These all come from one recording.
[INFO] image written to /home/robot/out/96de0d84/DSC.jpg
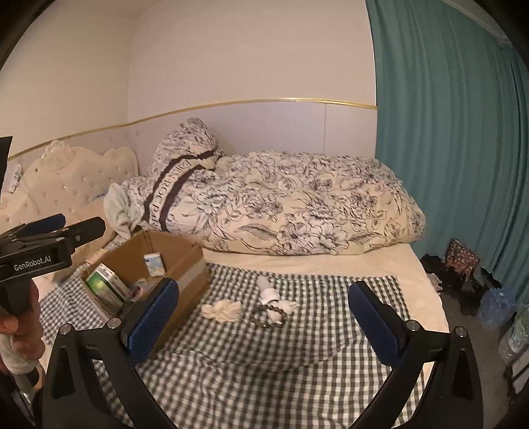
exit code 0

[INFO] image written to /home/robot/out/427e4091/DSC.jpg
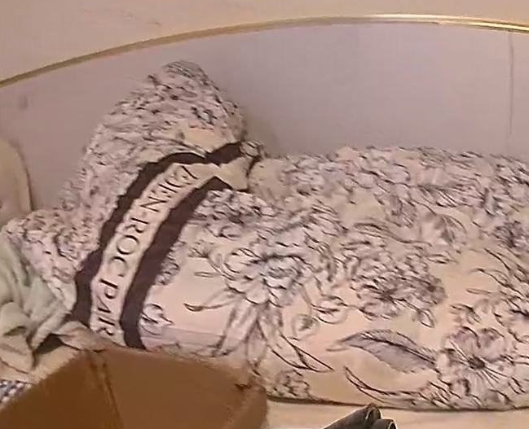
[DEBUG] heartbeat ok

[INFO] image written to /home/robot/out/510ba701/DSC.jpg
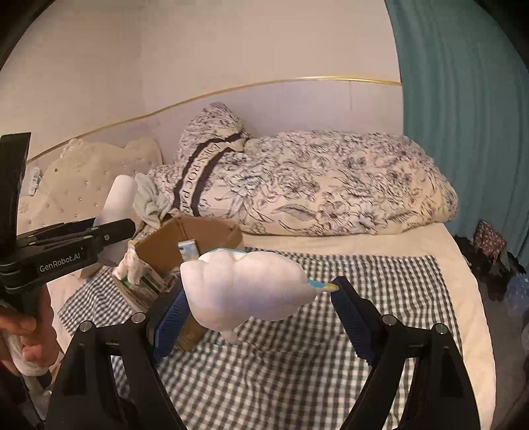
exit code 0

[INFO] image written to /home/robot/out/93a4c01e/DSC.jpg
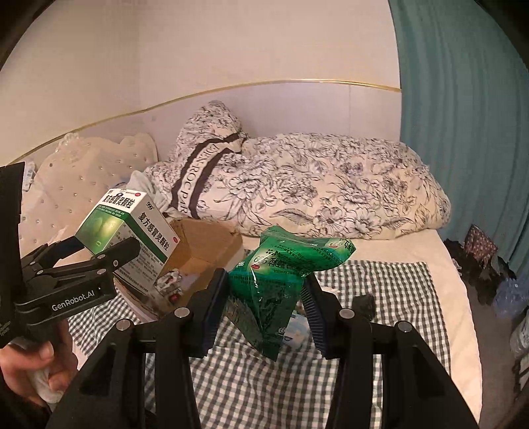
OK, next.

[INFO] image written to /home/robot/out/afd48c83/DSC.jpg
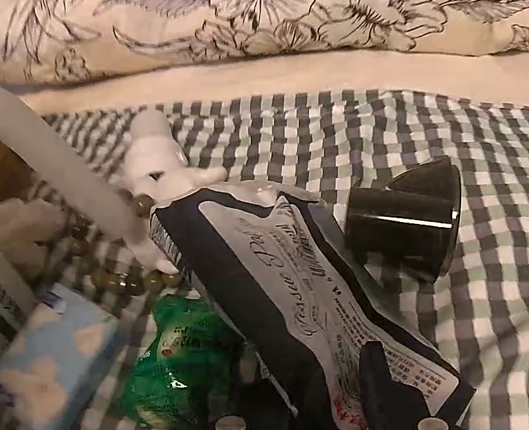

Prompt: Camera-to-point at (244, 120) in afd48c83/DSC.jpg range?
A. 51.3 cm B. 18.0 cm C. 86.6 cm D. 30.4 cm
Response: D.

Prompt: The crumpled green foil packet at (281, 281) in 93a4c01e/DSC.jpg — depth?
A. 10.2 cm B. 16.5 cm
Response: A.

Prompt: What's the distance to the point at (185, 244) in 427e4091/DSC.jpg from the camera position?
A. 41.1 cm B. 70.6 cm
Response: B.

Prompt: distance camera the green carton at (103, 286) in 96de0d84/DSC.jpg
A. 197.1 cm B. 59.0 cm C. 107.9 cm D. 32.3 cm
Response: D.

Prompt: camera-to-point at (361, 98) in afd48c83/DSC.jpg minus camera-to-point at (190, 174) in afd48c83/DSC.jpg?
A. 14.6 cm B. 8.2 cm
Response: B.

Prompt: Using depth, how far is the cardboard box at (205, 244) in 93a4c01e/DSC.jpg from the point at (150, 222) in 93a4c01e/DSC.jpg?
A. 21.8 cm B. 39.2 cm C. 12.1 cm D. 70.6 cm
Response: B.

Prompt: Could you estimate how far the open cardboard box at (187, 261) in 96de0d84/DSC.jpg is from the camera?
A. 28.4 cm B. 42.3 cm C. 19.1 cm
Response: B.

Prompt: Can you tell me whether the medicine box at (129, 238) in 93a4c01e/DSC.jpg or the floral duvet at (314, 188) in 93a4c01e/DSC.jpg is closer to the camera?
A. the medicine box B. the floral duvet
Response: A.

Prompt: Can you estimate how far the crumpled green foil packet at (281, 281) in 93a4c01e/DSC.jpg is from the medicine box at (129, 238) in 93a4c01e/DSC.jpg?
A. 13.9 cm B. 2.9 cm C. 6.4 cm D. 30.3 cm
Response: A.

